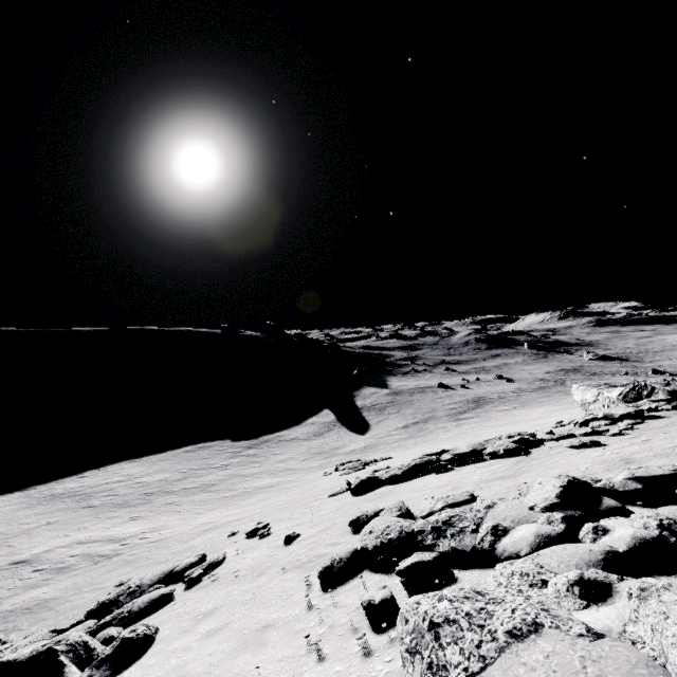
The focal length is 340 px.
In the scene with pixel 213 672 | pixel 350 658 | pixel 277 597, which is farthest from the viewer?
pixel 277 597

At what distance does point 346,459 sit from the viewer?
104 feet

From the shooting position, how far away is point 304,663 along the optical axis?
468 centimetres

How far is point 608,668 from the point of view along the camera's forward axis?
2576mm

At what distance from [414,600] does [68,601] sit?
1624 centimetres

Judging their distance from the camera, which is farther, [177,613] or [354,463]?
[354,463]

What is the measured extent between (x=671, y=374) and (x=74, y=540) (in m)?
92.0

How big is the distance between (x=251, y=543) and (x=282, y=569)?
4724 mm

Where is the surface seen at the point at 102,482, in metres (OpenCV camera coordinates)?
(-23.64, 14.44, 33.84)

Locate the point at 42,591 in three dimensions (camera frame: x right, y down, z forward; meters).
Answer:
(-12.90, 11.05, 14.77)

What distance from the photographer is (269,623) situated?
20.4 ft

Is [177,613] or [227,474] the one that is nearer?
[177,613]

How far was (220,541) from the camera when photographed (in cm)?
1447

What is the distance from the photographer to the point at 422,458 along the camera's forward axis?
15141 millimetres

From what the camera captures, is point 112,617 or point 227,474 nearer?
point 112,617

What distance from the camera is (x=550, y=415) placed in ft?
108

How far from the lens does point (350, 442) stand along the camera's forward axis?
3912 centimetres

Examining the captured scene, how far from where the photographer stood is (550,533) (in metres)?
5.03

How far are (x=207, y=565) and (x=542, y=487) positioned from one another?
10207 mm

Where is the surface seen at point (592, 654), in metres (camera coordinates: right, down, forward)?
(2.04, 2.54, 2.72)

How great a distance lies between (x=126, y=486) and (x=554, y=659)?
1475 inches

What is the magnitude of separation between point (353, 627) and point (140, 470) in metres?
39.9

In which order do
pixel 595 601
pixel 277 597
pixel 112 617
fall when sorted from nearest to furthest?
pixel 595 601, pixel 277 597, pixel 112 617
